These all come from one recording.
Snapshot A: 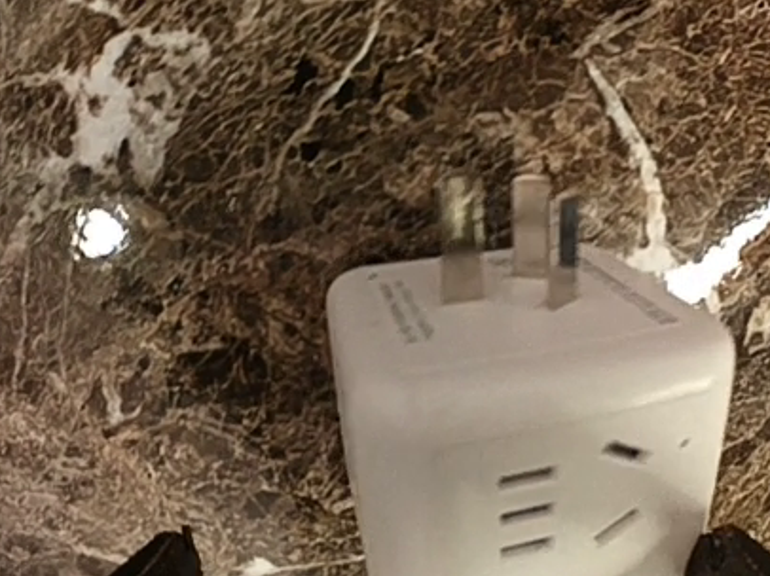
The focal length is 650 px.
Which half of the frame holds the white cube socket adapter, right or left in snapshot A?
Right

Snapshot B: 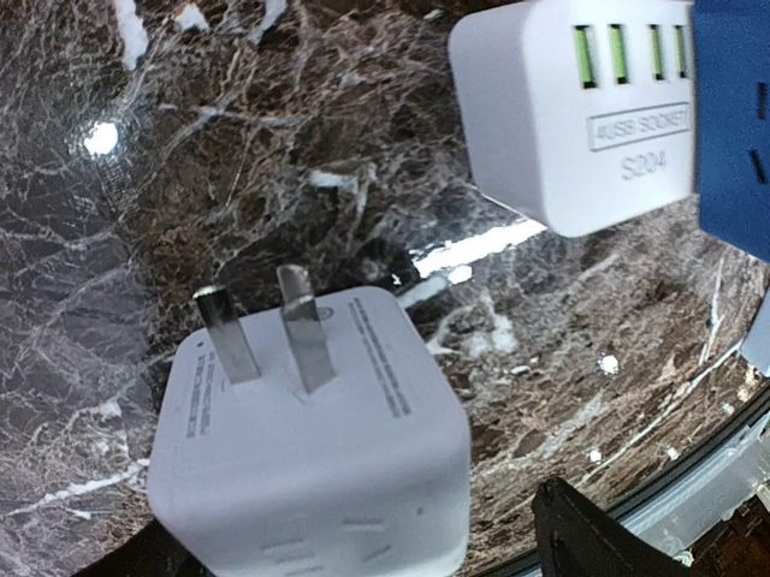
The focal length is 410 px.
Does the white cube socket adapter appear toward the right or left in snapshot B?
Right

